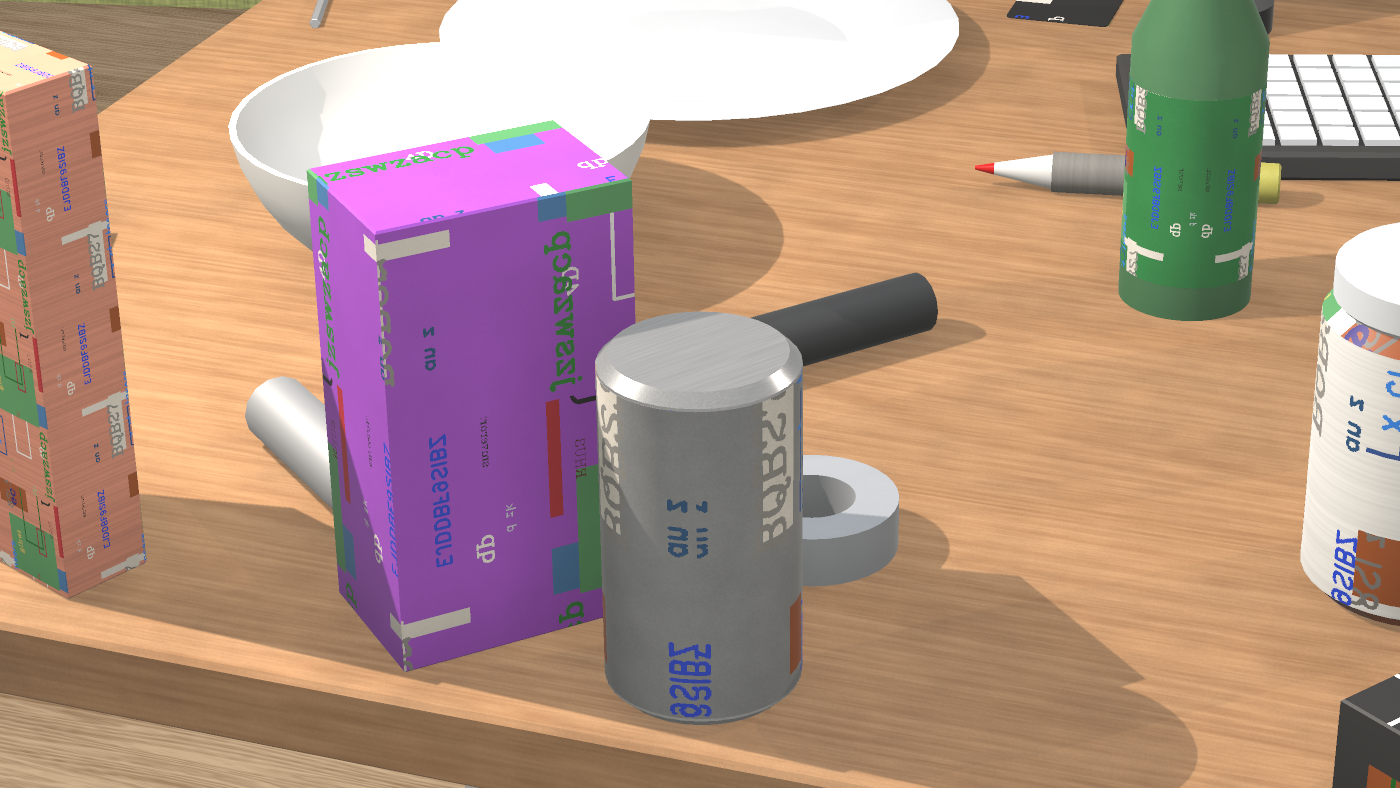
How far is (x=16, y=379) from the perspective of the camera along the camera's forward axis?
1.038 m

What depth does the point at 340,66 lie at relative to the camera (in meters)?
1.365

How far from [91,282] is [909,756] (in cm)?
32.0

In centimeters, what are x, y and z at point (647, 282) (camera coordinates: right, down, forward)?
(-2.3, -4.8, 129.9)

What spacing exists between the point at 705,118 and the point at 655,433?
50.4cm

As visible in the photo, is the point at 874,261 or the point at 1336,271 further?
the point at 874,261

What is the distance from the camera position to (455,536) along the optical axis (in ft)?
3.306

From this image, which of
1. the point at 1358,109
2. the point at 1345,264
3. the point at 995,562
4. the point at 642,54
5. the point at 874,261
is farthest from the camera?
the point at 642,54

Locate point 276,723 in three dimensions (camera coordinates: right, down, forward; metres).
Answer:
(-0.144, 0.112, 1.028)

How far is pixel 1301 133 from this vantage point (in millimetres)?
1395

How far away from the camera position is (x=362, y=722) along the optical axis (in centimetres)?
101.5

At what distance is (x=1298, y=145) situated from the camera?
4.560ft

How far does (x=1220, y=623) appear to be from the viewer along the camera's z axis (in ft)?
3.420

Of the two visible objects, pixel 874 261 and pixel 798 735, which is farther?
pixel 874 261

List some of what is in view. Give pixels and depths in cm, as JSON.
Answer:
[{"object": "can", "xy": [701, 515], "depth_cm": 95.0}, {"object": "box", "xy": [468, 382], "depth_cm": 98.6}]

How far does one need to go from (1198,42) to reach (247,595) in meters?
0.438

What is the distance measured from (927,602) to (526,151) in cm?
21.2

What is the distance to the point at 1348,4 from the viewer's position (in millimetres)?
1600
